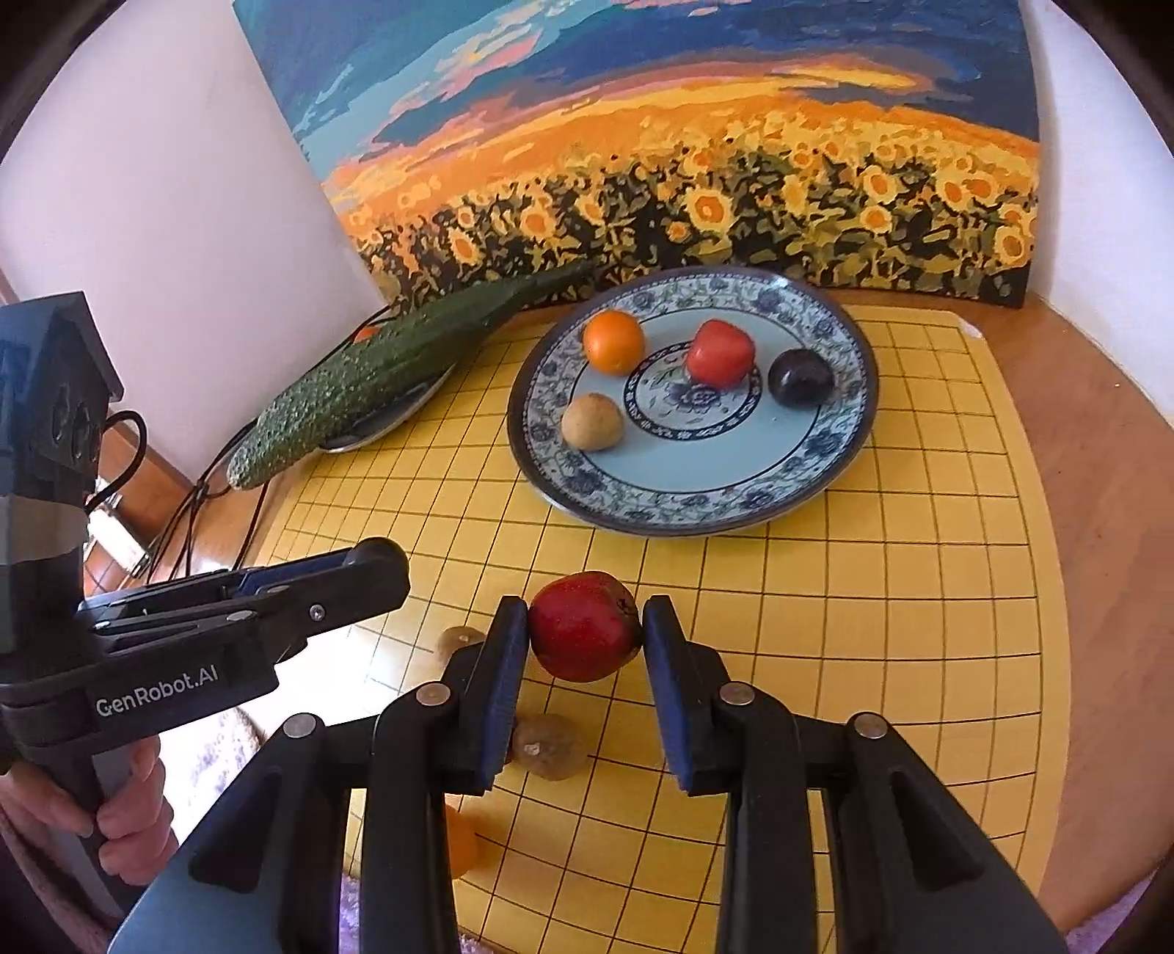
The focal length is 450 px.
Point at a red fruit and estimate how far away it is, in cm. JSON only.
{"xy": [585, 621], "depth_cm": 11.0}
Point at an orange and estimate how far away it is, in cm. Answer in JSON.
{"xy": [613, 336], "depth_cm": 20.9}
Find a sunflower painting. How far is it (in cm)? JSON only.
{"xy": [430, 133], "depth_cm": 21.0}
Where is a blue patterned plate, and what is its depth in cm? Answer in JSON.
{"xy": [703, 461], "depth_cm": 18.3}
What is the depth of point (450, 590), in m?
0.196
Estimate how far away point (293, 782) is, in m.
0.049
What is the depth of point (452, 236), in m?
0.277
